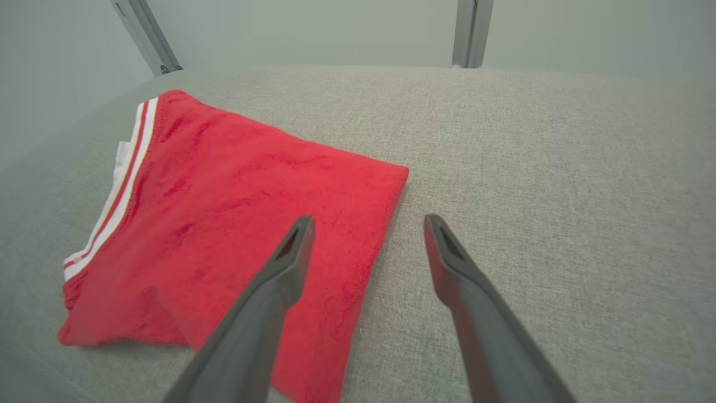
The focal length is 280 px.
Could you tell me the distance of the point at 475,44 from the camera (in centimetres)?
64.9

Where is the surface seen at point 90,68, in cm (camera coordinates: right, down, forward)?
(-74.1, -36.7, 73.1)

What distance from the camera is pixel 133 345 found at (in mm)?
181

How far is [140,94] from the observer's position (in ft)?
1.534

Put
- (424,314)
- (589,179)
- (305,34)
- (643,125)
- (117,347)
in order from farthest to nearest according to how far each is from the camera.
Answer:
1. (305,34)
2. (643,125)
3. (589,179)
4. (117,347)
5. (424,314)

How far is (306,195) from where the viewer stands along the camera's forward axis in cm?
19.5

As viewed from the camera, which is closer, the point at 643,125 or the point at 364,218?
the point at 364,218

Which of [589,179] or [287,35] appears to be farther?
[287,35]

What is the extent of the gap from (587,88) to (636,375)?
30.5cm

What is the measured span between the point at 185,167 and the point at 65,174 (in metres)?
0.237

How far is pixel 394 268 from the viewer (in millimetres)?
179

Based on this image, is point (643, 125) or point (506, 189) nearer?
point (506, 189)

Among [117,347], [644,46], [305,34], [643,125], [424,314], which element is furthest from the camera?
[305,34]

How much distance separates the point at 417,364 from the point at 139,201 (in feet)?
0.753

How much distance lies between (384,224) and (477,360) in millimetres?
123

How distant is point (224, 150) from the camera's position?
0.715 feet

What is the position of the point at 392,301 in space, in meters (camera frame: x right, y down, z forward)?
(0.022, 0.061, 0.167)

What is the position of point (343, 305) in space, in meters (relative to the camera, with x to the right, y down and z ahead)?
(-0.008, 0.059, 0.154)

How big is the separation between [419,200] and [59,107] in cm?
98.4

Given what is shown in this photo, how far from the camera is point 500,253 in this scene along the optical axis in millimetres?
175

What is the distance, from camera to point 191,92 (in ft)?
1.375

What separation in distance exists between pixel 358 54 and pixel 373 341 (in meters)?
0.775

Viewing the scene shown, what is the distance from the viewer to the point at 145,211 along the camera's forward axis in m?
0.206
